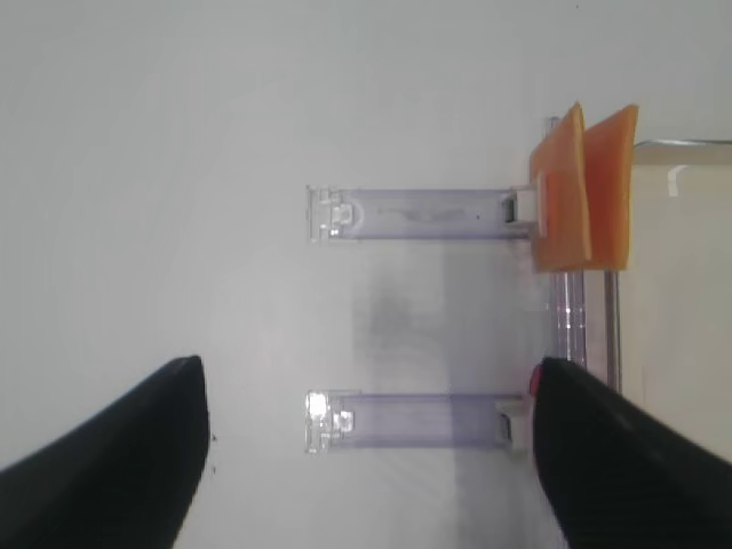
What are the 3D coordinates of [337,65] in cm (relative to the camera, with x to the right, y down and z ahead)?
(-2.1, -13.0, 39.9)

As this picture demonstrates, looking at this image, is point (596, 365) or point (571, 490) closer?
point (571, 490)

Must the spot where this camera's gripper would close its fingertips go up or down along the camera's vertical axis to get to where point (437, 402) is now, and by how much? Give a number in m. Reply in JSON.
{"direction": "down", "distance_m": 0.075}

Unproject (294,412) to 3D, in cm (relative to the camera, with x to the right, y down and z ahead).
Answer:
(-4.9, 11.0, 37.9)

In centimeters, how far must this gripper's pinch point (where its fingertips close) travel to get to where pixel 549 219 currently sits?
24.8

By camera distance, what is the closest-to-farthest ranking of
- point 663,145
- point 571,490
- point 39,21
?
point 571,490
point 663,145
point 39,21

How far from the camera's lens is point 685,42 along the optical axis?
39.5 cm

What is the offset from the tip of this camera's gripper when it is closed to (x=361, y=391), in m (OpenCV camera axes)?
(-0.005, 0.068, 0.259)

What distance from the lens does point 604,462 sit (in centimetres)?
8.7

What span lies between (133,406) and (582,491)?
7.6 centimetres

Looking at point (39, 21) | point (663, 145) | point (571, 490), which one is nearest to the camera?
point (571, 490)

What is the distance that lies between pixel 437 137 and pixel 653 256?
6.68 inches

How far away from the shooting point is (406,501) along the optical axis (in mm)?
374

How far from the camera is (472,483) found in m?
0.38

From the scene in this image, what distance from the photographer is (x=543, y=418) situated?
0.11 meters

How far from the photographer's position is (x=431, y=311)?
385mm

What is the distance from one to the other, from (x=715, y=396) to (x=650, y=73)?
22.5cm

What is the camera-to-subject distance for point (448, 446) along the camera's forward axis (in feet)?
1.24

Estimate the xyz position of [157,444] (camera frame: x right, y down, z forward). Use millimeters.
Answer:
(-35, 32, 93)

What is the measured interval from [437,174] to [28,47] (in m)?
0.30

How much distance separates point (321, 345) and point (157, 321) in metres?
0.11

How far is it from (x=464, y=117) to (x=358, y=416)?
0.720ft

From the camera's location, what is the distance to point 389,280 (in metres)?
0.39

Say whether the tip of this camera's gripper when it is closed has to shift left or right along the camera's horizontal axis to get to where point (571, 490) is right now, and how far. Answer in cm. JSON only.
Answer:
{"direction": "right", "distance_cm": 3.5}

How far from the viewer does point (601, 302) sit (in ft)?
1.25

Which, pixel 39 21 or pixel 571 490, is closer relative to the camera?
pixel 571 490
